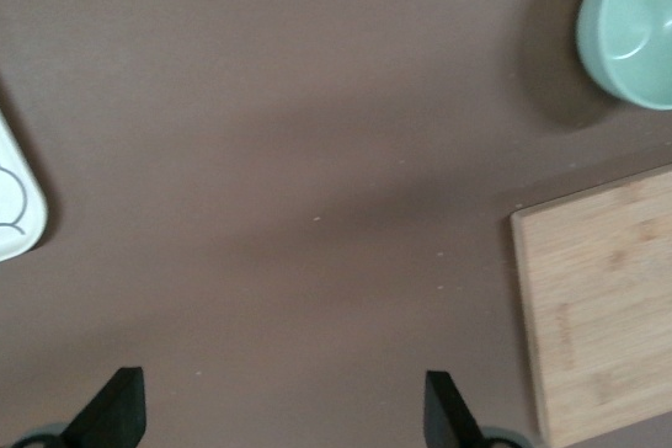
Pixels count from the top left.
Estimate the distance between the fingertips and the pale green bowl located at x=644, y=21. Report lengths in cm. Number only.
36.9
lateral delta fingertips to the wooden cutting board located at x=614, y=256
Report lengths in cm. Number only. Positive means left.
-25.9
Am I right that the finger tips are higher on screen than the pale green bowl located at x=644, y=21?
no
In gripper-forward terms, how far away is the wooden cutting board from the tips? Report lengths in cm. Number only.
22.9
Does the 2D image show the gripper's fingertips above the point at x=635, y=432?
yes
